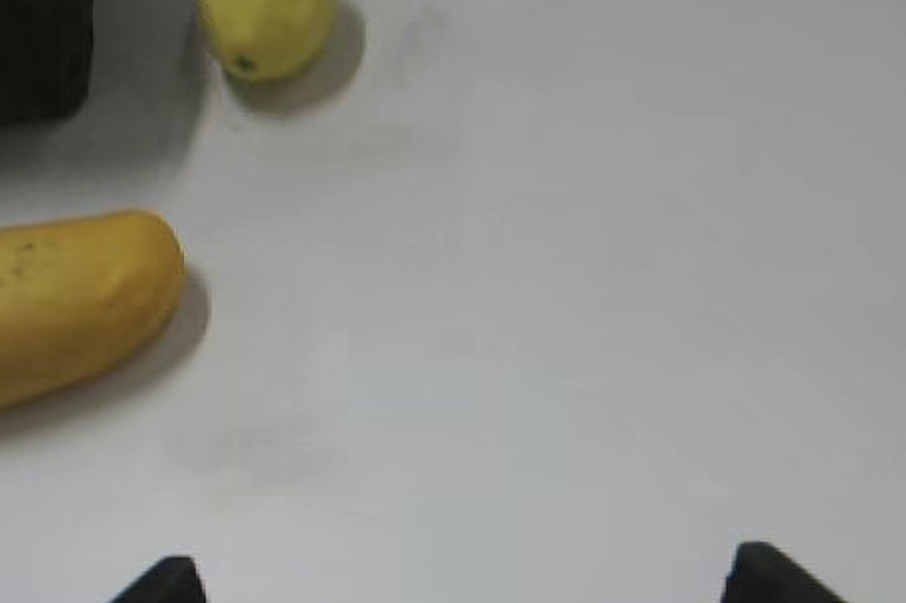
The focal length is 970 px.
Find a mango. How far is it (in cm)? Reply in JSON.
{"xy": [16, 313], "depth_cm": 33.4}
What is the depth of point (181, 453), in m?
0.366
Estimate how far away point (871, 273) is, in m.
0.414
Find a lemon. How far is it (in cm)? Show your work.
Position in the image: (268, 22)
Endpoints: (208, 37), (329, 37)
Size in pixels = 329 - 208 = 121 px
Actual size ≈ 5.1 cm
Depth = focal length * actual size / size in pixels = 970 * 5.1 / 121 = 40.9 cm
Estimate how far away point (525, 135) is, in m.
0.440
